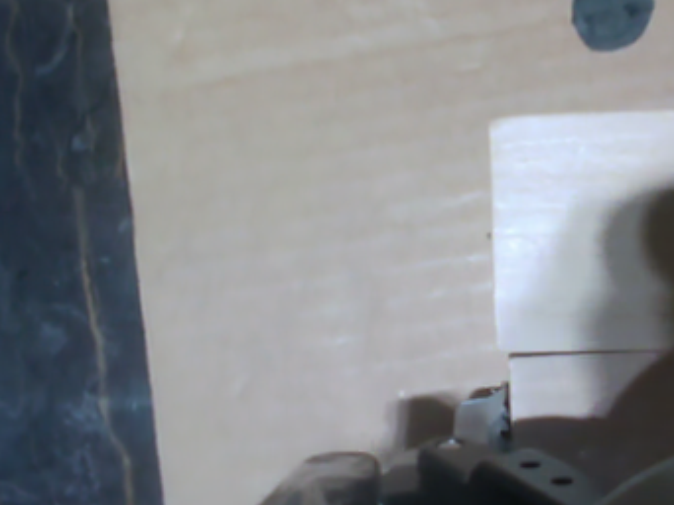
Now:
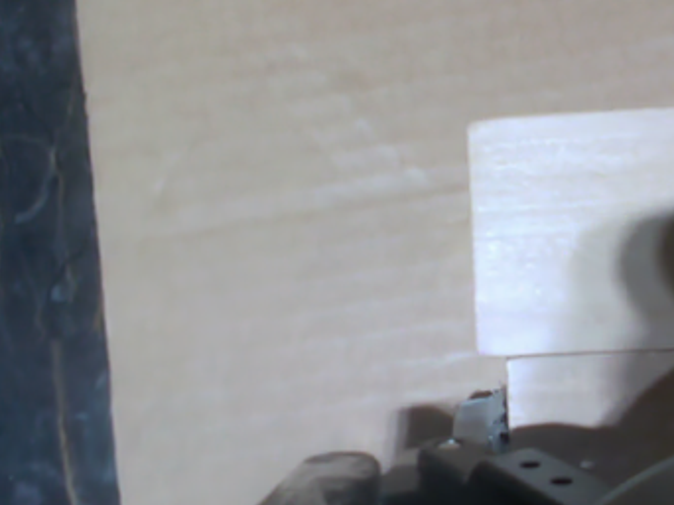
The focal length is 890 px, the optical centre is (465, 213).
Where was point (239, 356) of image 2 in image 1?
[259, 199]
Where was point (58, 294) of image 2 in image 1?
[78, 144]
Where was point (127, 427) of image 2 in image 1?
[150, 267]
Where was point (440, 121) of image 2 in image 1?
out of view
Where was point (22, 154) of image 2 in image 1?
[41, 10]
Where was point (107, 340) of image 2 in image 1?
[129, 185]
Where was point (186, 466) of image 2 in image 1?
[208, 303]
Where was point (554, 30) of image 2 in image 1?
out of view
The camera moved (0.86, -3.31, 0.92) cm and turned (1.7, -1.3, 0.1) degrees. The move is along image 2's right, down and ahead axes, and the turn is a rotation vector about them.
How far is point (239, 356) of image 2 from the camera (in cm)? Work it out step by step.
Same point in image 1: (259, 199)
Lens distortion: small
Without the rotation = (259, 199) rotated by (-1.7, 1.3, -0.1) degrees = (280, 226)
Shift in y = 226 - 356 = -130 px
Pixels from centre = 226 - 213 = 13 px
Depth = (focal length · move down - pixels from centre · move ahead) / shift = (890 · (-3.31) - 13 · 0.92) / (-130) = (-2945.9 - 11.96) / (-130) = -2957.86 / (-130) = 22.8 cm
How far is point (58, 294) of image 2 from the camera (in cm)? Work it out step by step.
Same point in image 1: (78, 144)
Lens distortion: small
Without the rotation = (78, 144) rotated by (-1.7, 1.3, -0.1) degrees = (102, 172)
Shift in y = 172 - 294 = -122 px
Pixels from centre = 172 - 213 = -41 px
Depth = (focal length · move down - pixels from centre · move ahead) / shift = (890 · (-3.31) - (-41) · 0.92) / (-122) = (-2945.9 - (-37.72)) / (-122) = -2908.18 / (-122) = 23.8 cm
